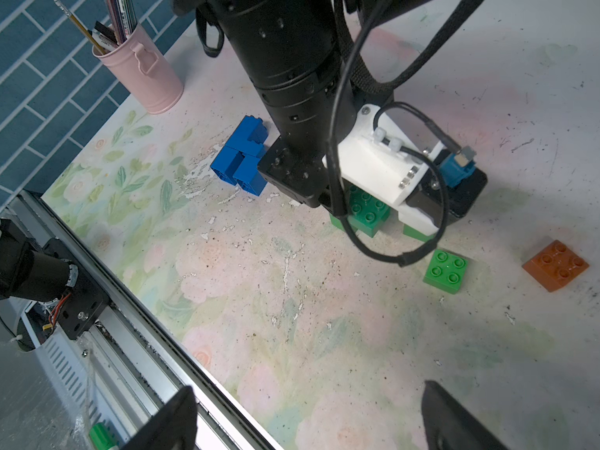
To move the green square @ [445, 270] closer to the middle of the picture, which way would it have to go, right or left?
Left
Which of the image's two halves, right or left, should you print if you want the green square out of the print?
Left
To get the orange square brick @ [555, 266] out of the picture by the longest sideways route, do I slide it right or left?
Left
